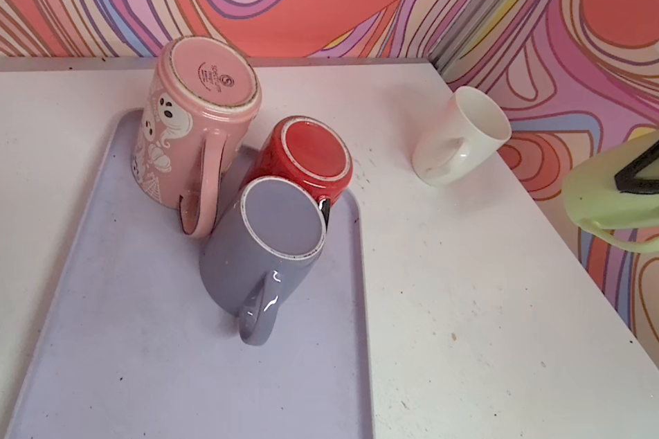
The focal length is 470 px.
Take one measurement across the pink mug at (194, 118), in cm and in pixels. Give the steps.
Physical size ≈ 13.7 cm
Opposite edges: (162, 203), (224, 44)
Size in pixels = √((224 - 162)² + (203 - 44)²) = 171 px
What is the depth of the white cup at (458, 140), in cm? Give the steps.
Physical size ≈ 7.1 cm
Opposite edges: (434, 122), (483, 159)
Size in pixels = √((483 - 434)² + (159 - 122)²) = 61 px
Depth = focal length × physical size / size in pixels = 470 × 7.1 / 61 = 54.7 cm
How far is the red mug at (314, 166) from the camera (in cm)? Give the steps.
Physical size ≈ 8.2 cm
Opposite edges: (264, 144), (350, 182)
Size in pixels = √((350 - 264)² + (182 - 144)²) = 94 px
Depth = focal length × physical size / size in pixels = 470 × 8.2 / 94 = 41.0 cm
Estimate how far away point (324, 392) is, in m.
0.40
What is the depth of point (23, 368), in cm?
31.7
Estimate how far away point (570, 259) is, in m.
0.66
